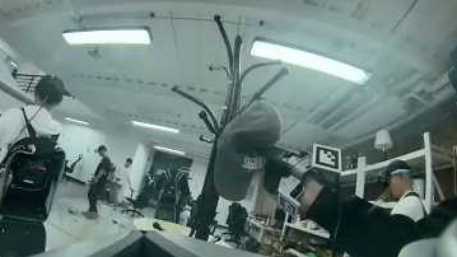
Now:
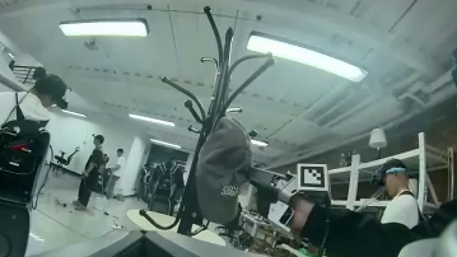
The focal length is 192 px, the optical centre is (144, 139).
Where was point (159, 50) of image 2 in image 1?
[162, 57]
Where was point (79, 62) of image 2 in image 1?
[82, 70]
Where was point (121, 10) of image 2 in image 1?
[124, 18]
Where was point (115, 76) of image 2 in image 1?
[118, 84]
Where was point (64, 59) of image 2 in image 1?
[67, 67]
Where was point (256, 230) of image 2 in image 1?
[262, 236]
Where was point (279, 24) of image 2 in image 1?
[282, 29]
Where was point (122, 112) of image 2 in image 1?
[125, 119]
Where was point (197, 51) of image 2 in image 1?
[203, 59]
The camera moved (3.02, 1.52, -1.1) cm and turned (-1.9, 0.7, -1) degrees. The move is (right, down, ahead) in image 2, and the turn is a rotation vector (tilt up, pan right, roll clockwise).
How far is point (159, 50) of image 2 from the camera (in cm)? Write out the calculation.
Match in image 1: (162, 57)
Lens distortion: too large to triangulate
Depth ≈ 266.2 cm
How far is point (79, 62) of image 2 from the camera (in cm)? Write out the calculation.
Match in image 1: (82, 70)
Lens distortion: too large to triangulate
Depth ≈ 372.5 cm
